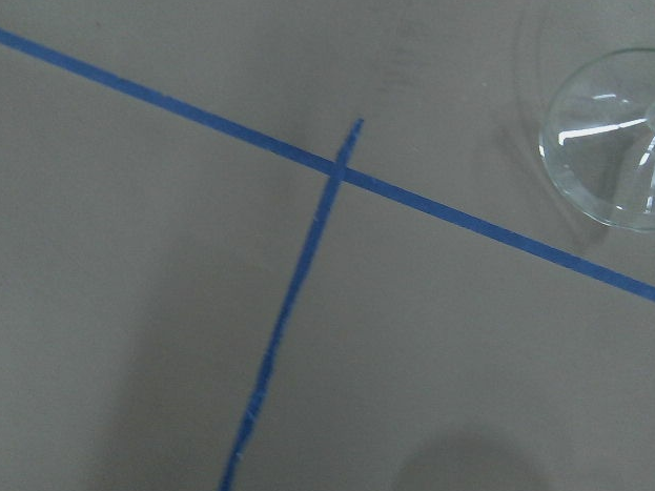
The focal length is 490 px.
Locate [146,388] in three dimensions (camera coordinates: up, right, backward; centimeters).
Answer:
(-10.3, -13.1, -35.3)

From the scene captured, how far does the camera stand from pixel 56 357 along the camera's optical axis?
13.94 inches

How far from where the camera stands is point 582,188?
0.36 metres

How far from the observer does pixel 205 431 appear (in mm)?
353

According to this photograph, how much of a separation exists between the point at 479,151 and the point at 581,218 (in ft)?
0.30

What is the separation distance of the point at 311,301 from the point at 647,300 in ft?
0.82

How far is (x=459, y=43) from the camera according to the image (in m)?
0.37

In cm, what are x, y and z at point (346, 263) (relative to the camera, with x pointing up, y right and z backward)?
(-1.3, 1.4, -35.8)

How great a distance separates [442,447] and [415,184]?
19.3cm

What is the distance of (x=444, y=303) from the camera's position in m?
0.36

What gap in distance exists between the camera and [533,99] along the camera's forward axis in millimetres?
365

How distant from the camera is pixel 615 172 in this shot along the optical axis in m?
0.36

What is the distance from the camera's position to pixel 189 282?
0.36 metres

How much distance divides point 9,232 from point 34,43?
0.14 metres

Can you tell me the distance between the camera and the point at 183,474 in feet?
1.15

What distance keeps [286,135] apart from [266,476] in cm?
24.9

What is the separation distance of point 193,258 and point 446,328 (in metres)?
0.19

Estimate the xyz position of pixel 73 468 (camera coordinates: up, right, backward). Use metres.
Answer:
(-0.161, -0.183, -0.351)
